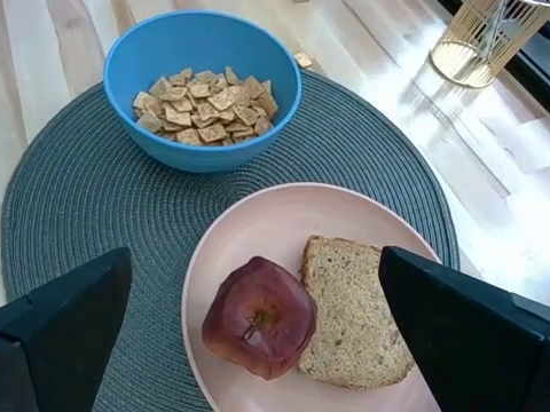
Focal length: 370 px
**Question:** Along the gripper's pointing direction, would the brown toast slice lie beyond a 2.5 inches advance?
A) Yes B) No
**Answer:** A)

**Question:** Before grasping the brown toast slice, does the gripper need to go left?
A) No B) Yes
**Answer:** A)

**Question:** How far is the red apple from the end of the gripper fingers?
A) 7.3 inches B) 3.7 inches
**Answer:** B)

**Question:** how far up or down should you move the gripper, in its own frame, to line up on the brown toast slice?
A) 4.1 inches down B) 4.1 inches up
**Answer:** A)

